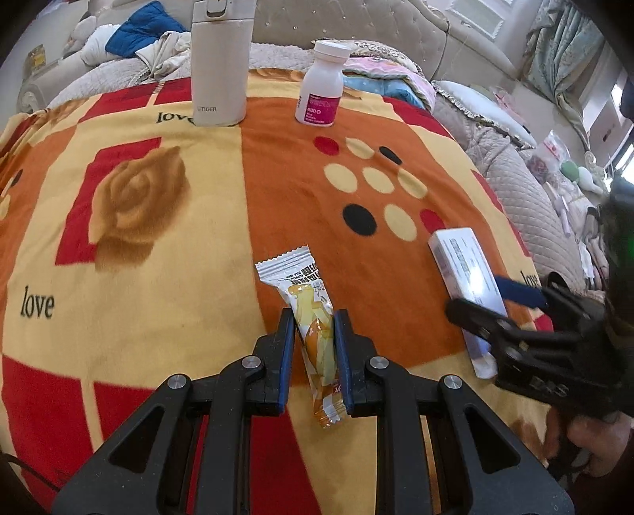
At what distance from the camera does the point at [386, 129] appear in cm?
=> 29.8
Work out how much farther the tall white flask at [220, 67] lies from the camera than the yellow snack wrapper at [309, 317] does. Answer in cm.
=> 5.9
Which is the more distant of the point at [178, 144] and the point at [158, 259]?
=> point at [178, 144]
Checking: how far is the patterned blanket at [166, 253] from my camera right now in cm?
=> 14.5
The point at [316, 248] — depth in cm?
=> 17.1
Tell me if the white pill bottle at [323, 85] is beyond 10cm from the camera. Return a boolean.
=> true
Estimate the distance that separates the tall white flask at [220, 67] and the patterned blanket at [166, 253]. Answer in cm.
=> 18.4
